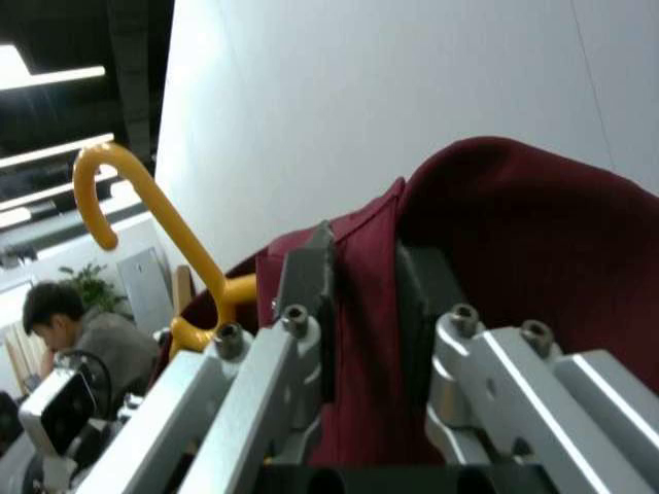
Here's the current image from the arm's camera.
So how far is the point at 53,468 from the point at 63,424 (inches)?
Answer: ~1.2 in
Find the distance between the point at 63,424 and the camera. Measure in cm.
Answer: Approximately 28.8 cm.
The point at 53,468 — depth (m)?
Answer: That's 0.289 m.
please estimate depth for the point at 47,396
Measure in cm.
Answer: I'd estimate 28.1 cm.
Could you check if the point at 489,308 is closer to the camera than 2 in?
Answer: No.
